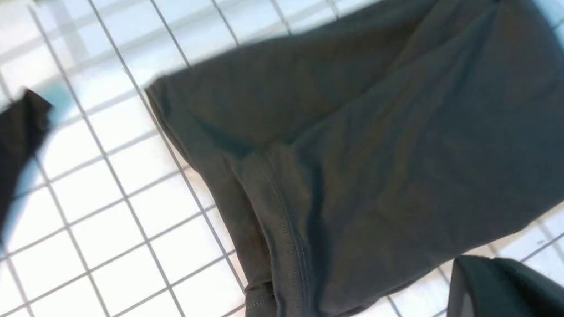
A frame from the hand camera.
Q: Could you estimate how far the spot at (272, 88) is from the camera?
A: About 420 millimeters.
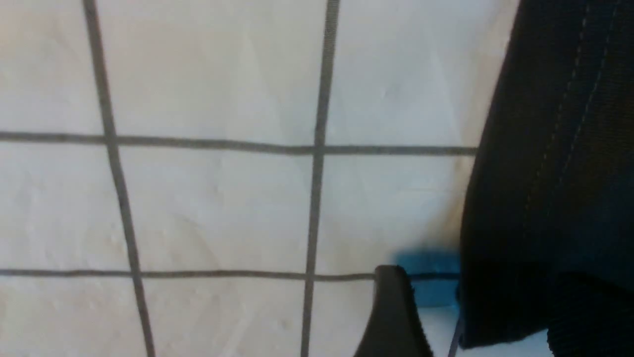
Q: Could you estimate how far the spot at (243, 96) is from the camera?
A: About 102 millimeters.
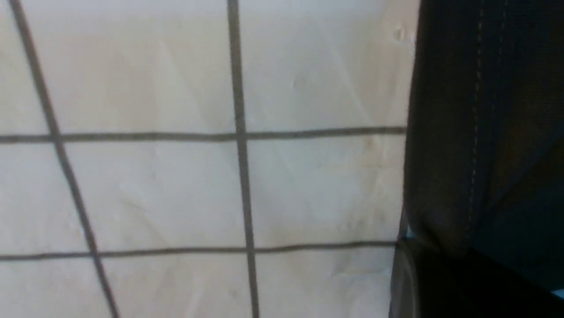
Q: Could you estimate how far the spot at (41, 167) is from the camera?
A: About 110 millimeters.
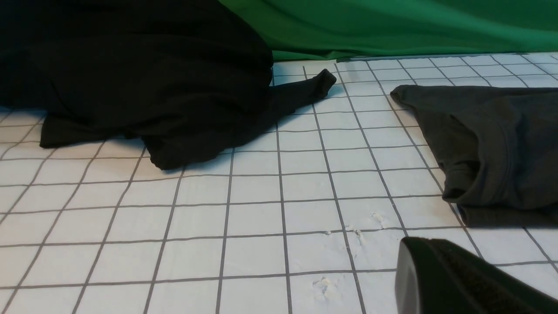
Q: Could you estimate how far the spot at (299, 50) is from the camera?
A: About 616 millimeters.
